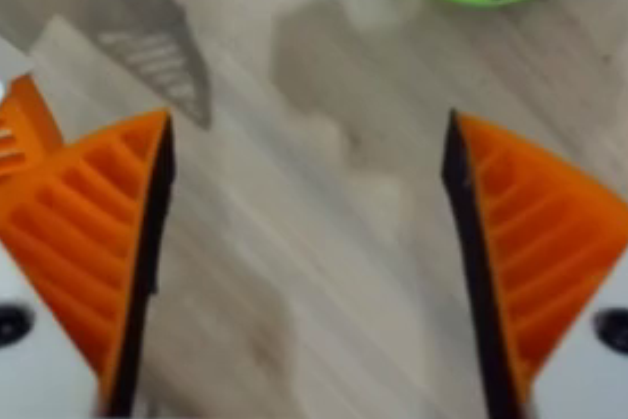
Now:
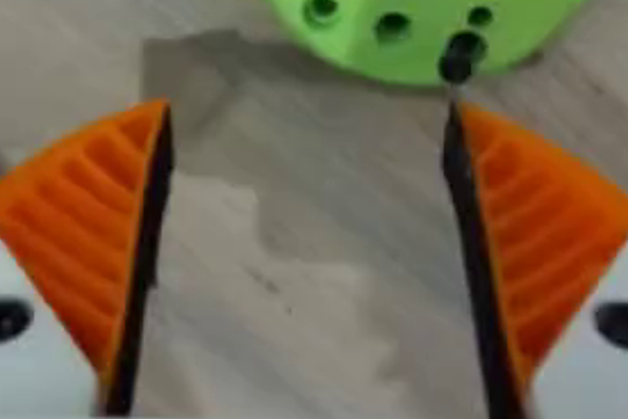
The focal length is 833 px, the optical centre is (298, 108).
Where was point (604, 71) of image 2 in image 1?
[577, 13]
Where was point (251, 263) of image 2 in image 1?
[344, 124]
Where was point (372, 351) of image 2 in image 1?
[414, 194]
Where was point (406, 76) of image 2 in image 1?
out of view
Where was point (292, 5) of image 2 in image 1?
out of view
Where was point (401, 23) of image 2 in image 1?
out of view
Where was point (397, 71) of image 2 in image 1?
out of view
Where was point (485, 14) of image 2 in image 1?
out of view
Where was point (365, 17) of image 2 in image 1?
out of view
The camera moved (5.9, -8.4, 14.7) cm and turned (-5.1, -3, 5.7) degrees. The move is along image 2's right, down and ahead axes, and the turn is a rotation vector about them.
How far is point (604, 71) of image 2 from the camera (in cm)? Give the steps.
In image 1: (577, 13)
Lens distortion: small
Corrected for the turn = (577, 13) rotated by (5.1, 3, -5.7) degrees = (616, -96)
Shift in y = -96 - 71 = -167 px
Pixels from centre = -96 - 108 = -204 px
Depth = (focal length × move down - pixels from centre × move ahead) / shift = (833 × (-8.4) - (-204) × 14.7) / (-167) = (-6997.2 - (-2998.8)) / (-167) = -3998.4 / (-167) = 23.9 cm
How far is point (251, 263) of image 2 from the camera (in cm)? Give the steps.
In image 1: (344, 124)
Lens distortion: small
Corrected for the turn = (344, 124) rotated by (5.1, 3, -5.7) degrees = (386, 43)
Shift in y = 43 - 263 = -220 px
Pixels from centre = 43 - 108 = -65 px
Depth = (focal length × move down - pixels from centre × move ahead) / shift = (833 × (-8.4) - (-65) × 14.7) / (-220) = (-6997.2 - (-955.5)) / (-220) = -6041.7 / (-220) = 27.5 cm
